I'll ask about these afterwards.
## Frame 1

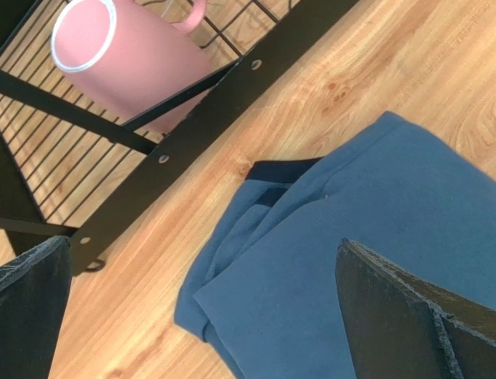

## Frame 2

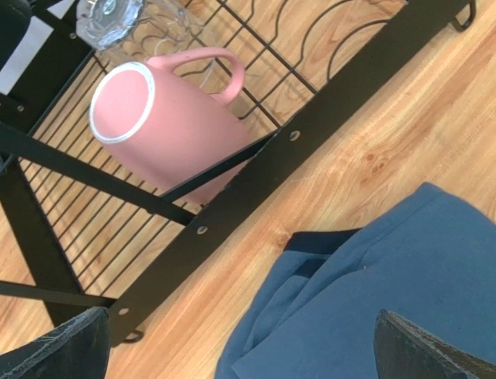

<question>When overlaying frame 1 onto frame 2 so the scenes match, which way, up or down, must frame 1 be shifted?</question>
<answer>down</answer>
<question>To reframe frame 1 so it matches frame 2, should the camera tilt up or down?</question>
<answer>up</answer>
